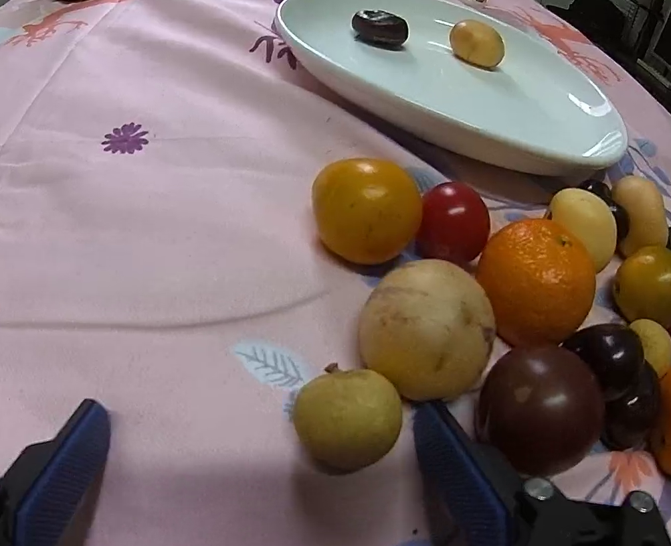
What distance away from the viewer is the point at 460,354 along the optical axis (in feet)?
0.34

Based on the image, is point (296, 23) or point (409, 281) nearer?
point (409, 281)

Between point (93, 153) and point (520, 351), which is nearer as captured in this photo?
point (520, 351)

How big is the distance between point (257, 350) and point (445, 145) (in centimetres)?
13.2

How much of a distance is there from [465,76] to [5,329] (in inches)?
12.42

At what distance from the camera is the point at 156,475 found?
0.10 meters

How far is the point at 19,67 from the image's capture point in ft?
0.74

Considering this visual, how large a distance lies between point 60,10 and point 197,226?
0.43 meters

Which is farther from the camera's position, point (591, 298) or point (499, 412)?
point (591, 298)

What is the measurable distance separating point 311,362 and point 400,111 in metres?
0.12

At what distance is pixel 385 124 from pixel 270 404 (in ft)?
0.51

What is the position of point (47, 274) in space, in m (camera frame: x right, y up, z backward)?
(-0.108, 0.000, -0.128)

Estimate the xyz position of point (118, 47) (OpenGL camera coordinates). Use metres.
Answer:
(-0.159, 0.179, -0.251)

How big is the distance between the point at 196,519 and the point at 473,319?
91 millimetres

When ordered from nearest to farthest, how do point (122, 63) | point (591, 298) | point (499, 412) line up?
point (499, 412)
point (591, 298)
point (122, 63)

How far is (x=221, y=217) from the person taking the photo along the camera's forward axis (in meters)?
0.16

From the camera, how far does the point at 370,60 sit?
0.842 ft

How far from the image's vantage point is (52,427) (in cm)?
9.5

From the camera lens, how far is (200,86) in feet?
0.72

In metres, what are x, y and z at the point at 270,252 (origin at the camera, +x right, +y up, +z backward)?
(-0.023, 0.007, -0.149)

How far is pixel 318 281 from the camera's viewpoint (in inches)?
5.63

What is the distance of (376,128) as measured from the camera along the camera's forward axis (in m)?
0.21

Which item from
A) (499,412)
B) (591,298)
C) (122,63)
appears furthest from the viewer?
(122,63)
